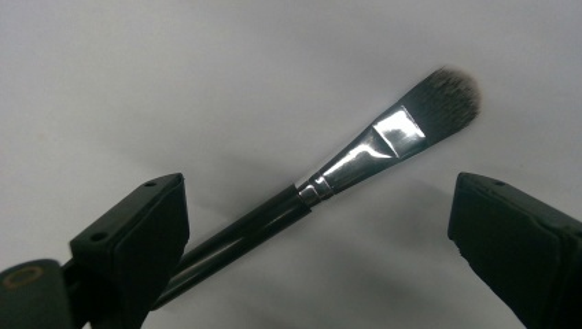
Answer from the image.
viewer distance to the spot at pixel (x=81, y=65) (cm) ... 11.0
range to the spot at pixel (x=433, y=141) (cm) ... 10.2
camera range to the spot at pixel (x=385, y=217) (cm) ... 10.9
the spot at pixel (x=231, y=141) distance from viewpoint (cm) ... 11.0
Euclidean the spot at pixel (x=438, y=18)–the spot at pixel (x=385, y=217) (cm) ... 7.1
depth at the spot at pixel (x=438, y=18) (cm) ... 10.1
